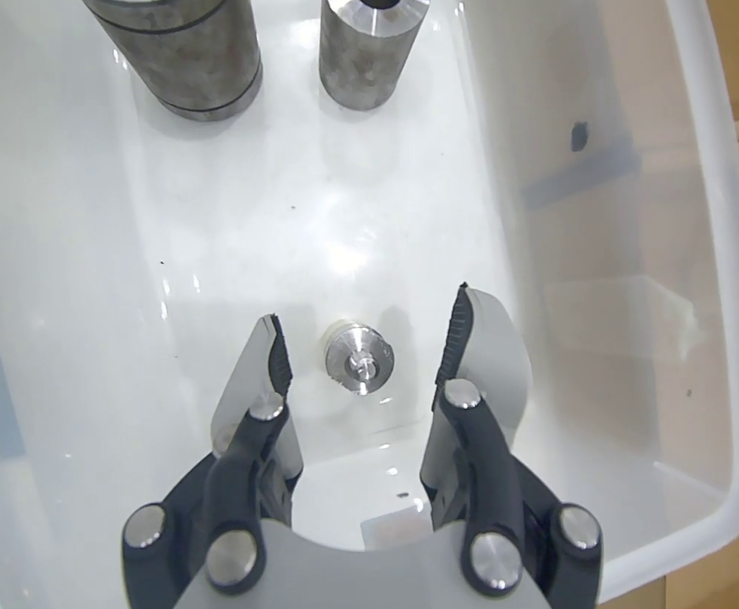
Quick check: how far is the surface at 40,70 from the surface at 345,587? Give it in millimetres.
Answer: 218 mm.
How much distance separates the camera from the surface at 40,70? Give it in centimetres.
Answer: 14.3 cm.
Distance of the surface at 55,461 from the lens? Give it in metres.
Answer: 0.150 m.
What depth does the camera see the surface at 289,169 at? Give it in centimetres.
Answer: 16.6 cm.
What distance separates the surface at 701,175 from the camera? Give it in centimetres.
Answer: 8.9 cm.
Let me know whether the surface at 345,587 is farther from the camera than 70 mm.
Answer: No.
